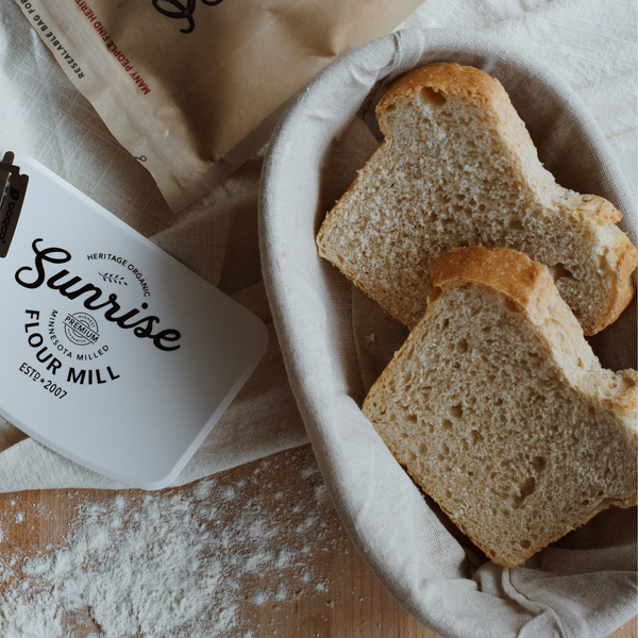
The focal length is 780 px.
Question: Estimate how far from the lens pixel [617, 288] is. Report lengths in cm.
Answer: Its depth is about 28.8 centimetres.

